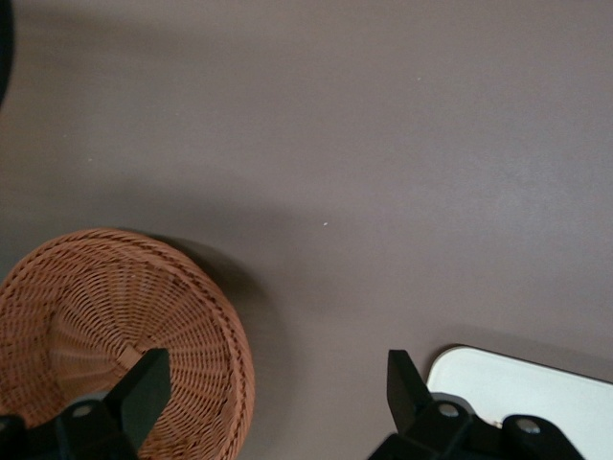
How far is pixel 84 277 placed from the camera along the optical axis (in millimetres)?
402

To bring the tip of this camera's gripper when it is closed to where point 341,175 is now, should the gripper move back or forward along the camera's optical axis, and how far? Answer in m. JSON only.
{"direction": "forward", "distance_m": 0.208}

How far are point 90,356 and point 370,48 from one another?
441 mm

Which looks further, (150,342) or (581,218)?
(150,342)

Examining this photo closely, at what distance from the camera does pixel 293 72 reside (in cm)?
36.6

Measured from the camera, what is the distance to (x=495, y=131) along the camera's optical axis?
0.35 m

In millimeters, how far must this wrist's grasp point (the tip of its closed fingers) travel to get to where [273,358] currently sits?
254

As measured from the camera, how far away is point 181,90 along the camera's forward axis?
382 millimetres

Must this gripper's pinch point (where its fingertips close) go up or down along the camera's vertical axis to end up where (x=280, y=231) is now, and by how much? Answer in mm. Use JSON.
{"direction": "up", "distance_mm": 56}

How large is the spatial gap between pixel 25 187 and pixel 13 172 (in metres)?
0.02

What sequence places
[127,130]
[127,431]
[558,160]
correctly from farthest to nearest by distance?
[127,130] > [558,160] > [127,431]

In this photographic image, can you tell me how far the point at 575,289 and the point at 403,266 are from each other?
164 millimetres

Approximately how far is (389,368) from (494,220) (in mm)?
270

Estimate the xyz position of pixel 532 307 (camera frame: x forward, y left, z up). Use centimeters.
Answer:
(36.3, -21.9, -7.1)

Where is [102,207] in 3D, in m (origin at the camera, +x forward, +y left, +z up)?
(0.408, 0.228, 0.030)

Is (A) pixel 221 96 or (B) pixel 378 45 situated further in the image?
(A) pixel 221 96

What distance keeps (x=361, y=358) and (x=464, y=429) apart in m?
0.30

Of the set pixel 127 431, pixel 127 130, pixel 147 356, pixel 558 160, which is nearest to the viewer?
pixel 127 431

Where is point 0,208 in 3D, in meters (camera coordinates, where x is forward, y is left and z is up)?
(0.423, 0.354, 0.031)

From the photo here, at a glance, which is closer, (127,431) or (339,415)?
(127,431)

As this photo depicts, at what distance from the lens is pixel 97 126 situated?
15.68 inches

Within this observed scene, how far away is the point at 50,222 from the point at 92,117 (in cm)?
12.9

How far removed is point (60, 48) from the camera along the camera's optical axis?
1.291ft

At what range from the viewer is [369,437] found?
0.40m

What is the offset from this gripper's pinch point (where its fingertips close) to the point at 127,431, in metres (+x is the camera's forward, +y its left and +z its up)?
(-0.049, 0.044, -0.009)

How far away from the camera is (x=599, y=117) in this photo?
33.7cm

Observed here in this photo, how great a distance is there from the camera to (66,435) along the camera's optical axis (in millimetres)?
95
